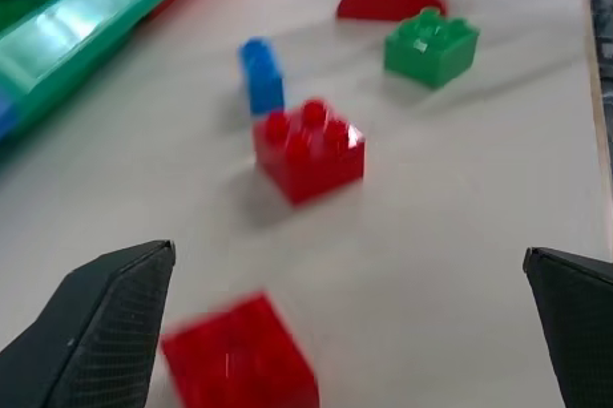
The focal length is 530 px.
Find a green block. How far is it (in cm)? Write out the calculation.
Position in the image: (430, 48)
Endpoints: (391, 34), (473, 61)
Apparent size = sqrt((473 - 391)^2 + (61 - 34)^2) = 86 px
Actual size ≈ 4.2 cm
Distance = focal length * actual size / apparent size = 530 * 4.2 / 86 = 25.9 cm
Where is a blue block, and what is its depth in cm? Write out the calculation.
Position in the image: (262, 73)
Endpoints: (245, 78), (279, 71)
Apparent size = sqrt((279 - 245)^2 + (78 - 71)^2) = 35 px
Actual size ≈ 1.5 cm
Distance = focal length * actual size / apparent size = 530 * 1.5 / 35 = 22.7 cm
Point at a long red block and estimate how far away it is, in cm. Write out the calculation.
Position in the image: (244, 379)
Endpoints: (184, 404), (297, 349)
Apparent size = sqrt((297 - 184)^2 + (404 - 349)^2) = 126 px
Actual size ≈ 3.0 cm
Distance = focal length * actual size / apparent size = 530 * 3.0 / 126 = 12.6 cm
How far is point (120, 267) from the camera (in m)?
0.08
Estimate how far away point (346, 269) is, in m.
0.17
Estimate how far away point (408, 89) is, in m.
0.24
